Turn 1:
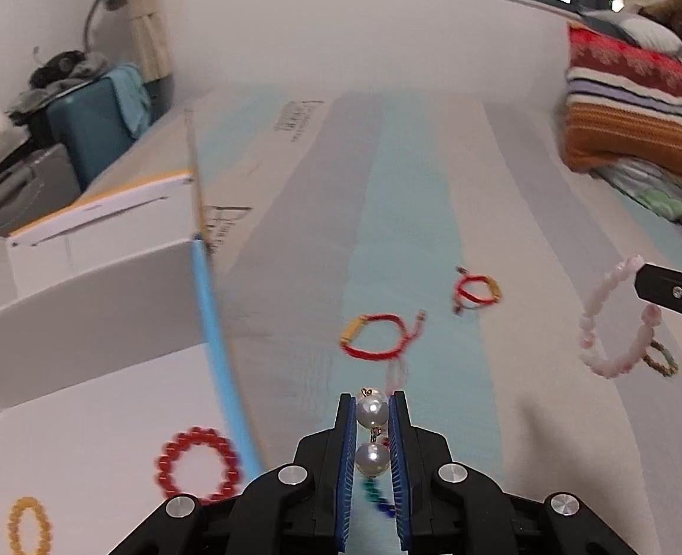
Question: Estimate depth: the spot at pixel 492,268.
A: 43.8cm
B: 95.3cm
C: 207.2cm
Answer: A

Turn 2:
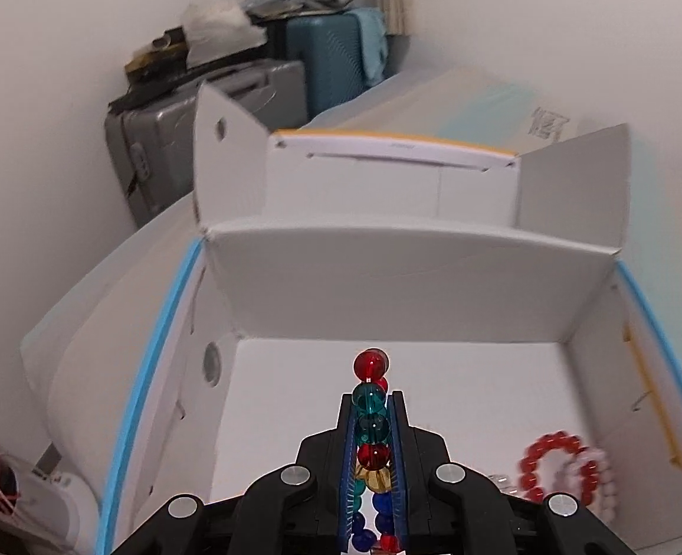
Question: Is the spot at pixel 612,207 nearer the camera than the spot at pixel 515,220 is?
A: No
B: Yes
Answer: B

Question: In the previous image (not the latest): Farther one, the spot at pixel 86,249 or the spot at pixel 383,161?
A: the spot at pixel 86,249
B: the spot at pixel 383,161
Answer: B

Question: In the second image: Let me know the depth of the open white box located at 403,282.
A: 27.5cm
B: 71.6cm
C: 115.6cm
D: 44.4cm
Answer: A

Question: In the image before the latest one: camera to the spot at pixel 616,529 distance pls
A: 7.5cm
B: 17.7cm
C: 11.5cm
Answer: B

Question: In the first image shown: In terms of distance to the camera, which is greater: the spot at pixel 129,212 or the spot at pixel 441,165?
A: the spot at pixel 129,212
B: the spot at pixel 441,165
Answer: B

